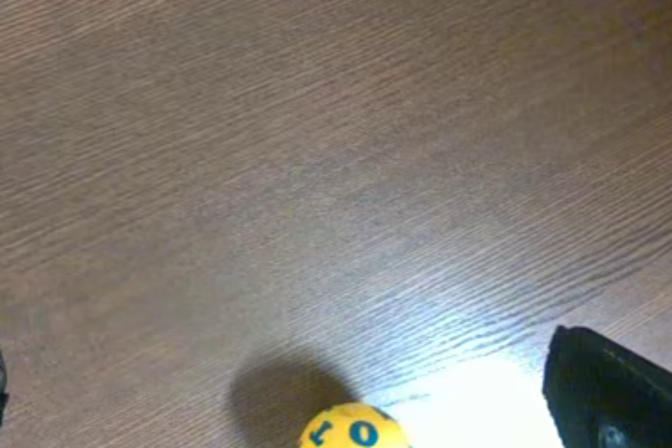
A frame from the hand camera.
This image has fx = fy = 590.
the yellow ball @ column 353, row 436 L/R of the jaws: right
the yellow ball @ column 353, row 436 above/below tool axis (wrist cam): down 17.9 centimetres
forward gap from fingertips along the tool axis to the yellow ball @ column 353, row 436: 12.7 centimetres
